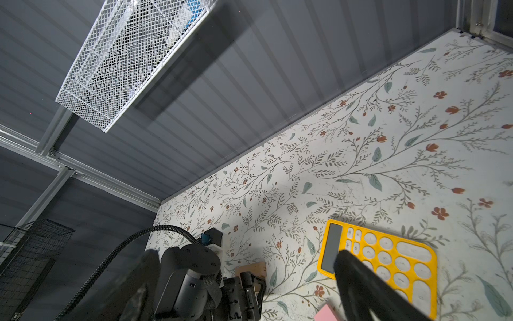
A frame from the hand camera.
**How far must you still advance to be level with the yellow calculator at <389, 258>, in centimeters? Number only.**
10

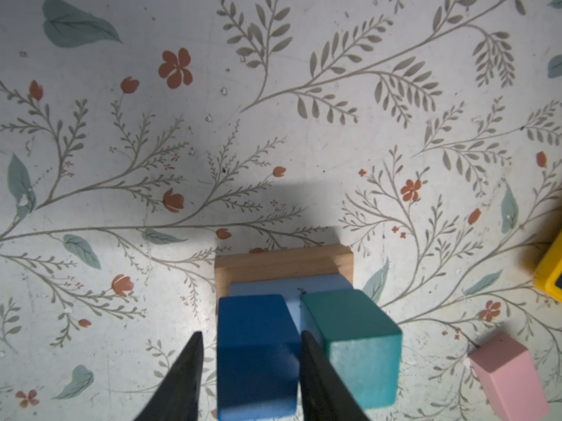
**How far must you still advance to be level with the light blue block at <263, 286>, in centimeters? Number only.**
3

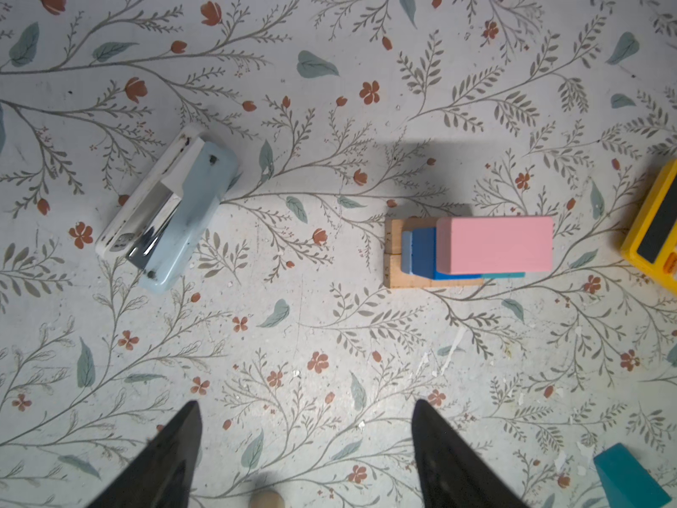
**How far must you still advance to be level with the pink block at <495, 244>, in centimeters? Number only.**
8

